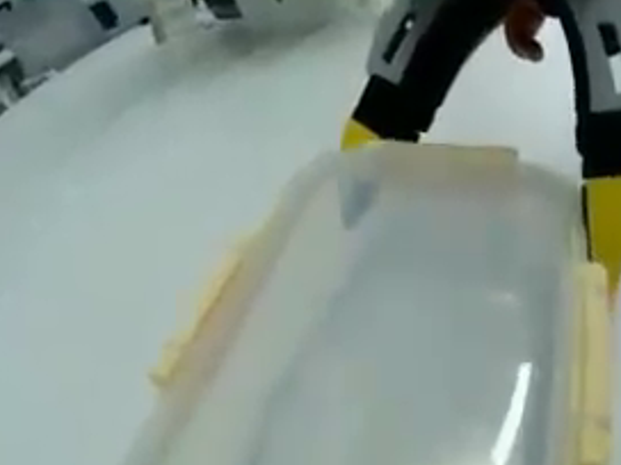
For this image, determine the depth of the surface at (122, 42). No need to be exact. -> 996mm.
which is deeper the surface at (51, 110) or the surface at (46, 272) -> The surface at (51, 110).
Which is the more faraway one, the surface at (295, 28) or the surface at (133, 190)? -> The surface at (295, 28).
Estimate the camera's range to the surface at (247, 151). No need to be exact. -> 374mm.
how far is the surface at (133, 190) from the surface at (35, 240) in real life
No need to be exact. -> 96mm.
